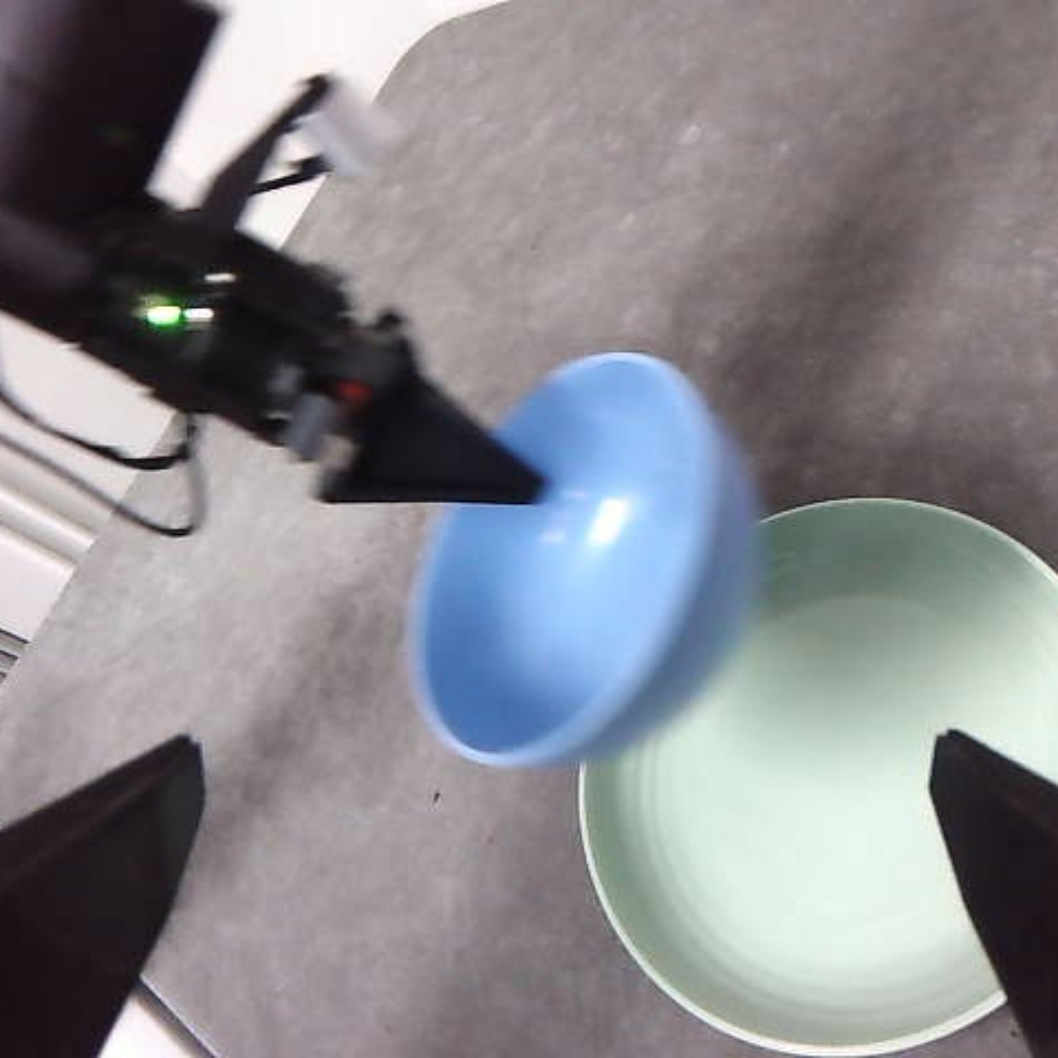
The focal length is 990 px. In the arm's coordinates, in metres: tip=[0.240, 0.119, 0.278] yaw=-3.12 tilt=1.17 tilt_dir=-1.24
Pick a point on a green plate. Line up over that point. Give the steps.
Green plate: pixel (772, 869)
Going straight down, the gripper lands: below the image
Gap right in the image ≈ -0.080 m
Gap up in the image ≈ 0.081 m
Image right, in the arm's axes = (cos(yaw), sin(yaw)) = (cos(-3.12), sin(-3.12)) = (-1.000, -0.022)
Image up, in the arm's axes = (-sin(yaw), cos(yaw)) = (0.022, -1.000)
Move = gap right × image right + gap up × image up = -0.080 × (-1.000, -0.022) + 0.081 × (0.022, -1.000) = (0.082, -0.079) m
Target = tip + move = (0.240, 0.119) + (0.082, -0.079) = (0.322, 0.040) m
Length of the move = √(0.082² + (-0.079)²) = 0.114 m
Lined up already (within 0.02 m)? 0.114 ≥ 0.02, so no
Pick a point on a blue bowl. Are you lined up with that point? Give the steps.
Blue bowl: pixel (576, 616)
Going straight down, the gripper lands: below the image
Gap right in the image ≈ -0.110 m
Gap up in the image ≈ 0.157 m
Image right, in the arm's axes = (cos(yaw), sin(yaw)) = (cos(-3.12), sin(-3.12)) = (-1.000, -0.022)
Image up, in the arm's axes = (-sin(yaw), cos(yaw)) = (0.022, -1.000)
Move = gap right × image right + gap up × image up = -0.110 × (-1.000, -0.022) + 0.157 × (0.022, -1.000) = (0.113, -0.155) m
Target = tip + move = (0.240, 0.119) + (0.113, -0.155) = (0.353, -0.036) m
Length of the move = √(0.113² + (-0.155)²) = 0.192 m
Lined up (within 0.02 m)? 0.192 ≥ 0.02, so no
